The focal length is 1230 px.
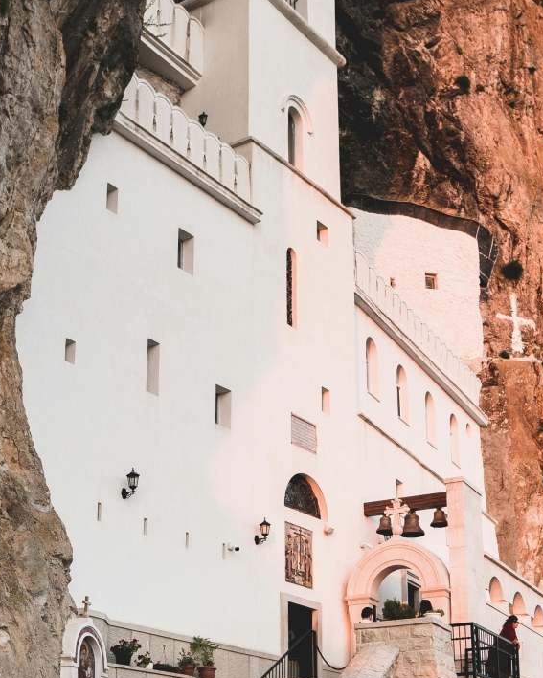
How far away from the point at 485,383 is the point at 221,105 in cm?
1247

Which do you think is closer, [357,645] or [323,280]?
[357,645]

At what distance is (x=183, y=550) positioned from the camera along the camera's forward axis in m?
17.8

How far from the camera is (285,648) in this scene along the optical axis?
19728mm

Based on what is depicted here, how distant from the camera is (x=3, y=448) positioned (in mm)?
13980

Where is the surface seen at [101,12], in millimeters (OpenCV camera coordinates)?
(-2193, -4205, 16368)

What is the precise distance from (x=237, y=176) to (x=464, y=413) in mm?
11190

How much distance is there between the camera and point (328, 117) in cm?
2598

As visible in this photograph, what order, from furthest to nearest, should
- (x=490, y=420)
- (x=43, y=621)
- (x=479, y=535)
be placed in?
1. (x=490, y=420)
2. (x=479, y=535)
3. (x=43, y=621)

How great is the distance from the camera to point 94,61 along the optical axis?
1650 cm

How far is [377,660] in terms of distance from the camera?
16.6 m

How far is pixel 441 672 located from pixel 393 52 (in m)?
19.2

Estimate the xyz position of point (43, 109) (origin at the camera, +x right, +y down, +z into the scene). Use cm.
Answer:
(-270, -271, 1491)

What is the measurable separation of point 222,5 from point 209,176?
5.27 metres

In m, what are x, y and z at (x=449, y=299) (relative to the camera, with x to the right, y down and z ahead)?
(4.60, -1.00, 32.06)

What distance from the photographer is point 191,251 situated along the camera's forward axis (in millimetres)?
19841

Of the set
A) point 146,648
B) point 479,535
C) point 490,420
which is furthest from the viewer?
point 490,420

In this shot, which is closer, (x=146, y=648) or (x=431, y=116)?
(x=146, y=648)

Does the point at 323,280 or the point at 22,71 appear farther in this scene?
the point at 323,280

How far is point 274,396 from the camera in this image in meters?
21.2

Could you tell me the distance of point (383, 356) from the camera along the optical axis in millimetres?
26103

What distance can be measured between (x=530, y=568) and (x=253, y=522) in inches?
523

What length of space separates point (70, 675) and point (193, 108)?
509 inches
